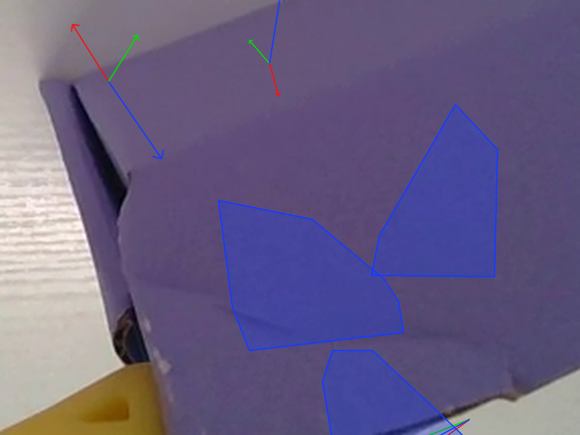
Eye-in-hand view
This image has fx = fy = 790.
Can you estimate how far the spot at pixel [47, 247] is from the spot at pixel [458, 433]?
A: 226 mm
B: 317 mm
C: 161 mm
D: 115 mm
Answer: C
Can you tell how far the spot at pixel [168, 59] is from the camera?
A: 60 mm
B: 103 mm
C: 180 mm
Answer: C
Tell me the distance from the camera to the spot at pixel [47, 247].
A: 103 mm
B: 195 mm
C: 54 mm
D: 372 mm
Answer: B
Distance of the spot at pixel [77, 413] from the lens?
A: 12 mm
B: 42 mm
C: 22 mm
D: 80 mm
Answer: D
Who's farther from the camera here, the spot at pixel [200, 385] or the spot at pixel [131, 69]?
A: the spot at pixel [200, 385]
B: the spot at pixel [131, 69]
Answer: B
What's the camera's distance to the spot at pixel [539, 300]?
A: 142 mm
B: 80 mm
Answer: B
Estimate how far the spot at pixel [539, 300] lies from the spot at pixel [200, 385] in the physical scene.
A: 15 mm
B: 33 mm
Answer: B
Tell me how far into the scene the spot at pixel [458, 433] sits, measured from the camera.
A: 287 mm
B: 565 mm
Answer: A
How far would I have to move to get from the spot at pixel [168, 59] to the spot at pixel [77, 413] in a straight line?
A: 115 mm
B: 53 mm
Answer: A
